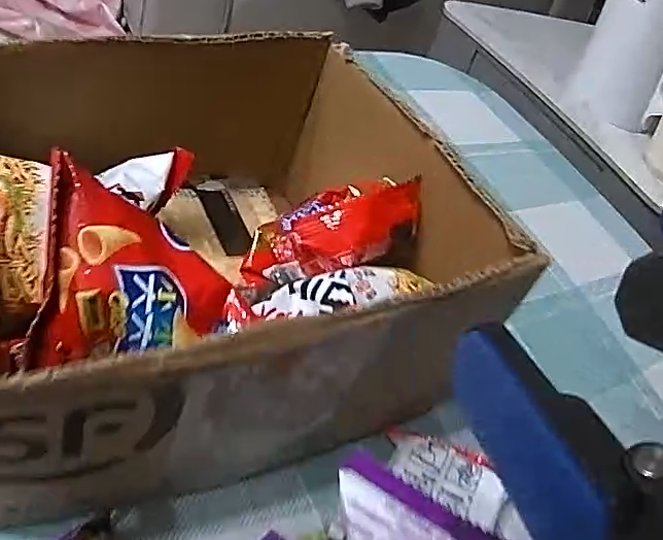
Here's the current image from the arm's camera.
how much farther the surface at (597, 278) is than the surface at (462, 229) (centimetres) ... 17.4
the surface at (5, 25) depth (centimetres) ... 136.8
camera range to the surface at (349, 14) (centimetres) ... 147.8
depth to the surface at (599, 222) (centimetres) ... 53.6
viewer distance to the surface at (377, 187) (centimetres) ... 31.1
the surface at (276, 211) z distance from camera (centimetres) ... 39.2
